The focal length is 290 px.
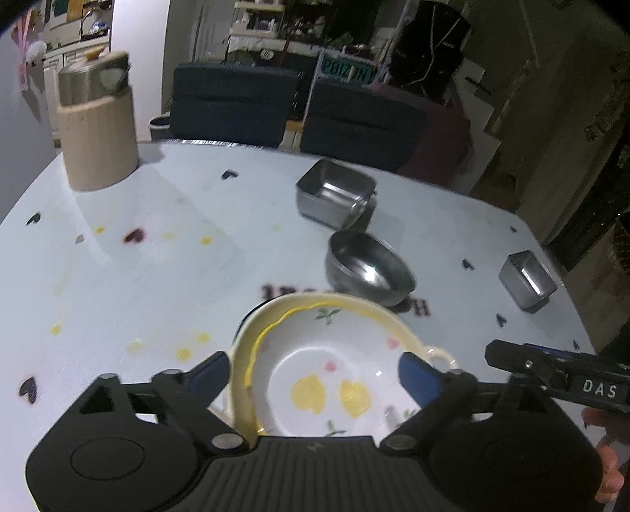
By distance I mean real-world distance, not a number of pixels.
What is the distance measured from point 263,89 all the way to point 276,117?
0.101 m

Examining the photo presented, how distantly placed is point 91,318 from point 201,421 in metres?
0.276

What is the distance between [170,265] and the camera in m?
0.317

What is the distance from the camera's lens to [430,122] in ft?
5.178

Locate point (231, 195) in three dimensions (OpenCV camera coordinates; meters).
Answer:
(-0.126, -0.140, 0.418)

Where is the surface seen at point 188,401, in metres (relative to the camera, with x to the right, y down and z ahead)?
(-0.038, 0.034, 0.079)

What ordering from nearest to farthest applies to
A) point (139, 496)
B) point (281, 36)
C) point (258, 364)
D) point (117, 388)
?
1. point (139, 496)
2. point (117, 388)
3. point (258, 364)
4. point (281, 36)

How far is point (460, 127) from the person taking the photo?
5.327ft

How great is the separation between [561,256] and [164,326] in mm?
3014

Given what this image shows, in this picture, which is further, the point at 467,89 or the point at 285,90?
the point at 467,89

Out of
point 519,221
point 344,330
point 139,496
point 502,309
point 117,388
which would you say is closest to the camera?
point 139,496

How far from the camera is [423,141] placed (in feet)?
5.532

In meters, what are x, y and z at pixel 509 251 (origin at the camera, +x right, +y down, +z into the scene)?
(0.427, -0.081, 0.544)

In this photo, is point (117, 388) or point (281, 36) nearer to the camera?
point (117, 388)

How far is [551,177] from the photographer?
1899mm

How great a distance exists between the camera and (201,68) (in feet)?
2.048

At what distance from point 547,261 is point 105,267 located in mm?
910

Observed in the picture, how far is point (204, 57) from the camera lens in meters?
1.597

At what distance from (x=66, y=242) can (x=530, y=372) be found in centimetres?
52.3

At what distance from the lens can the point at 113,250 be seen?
1.004ft

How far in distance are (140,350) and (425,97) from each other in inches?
80.78

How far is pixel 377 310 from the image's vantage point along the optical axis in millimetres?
259

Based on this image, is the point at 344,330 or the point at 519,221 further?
the point at 519,221
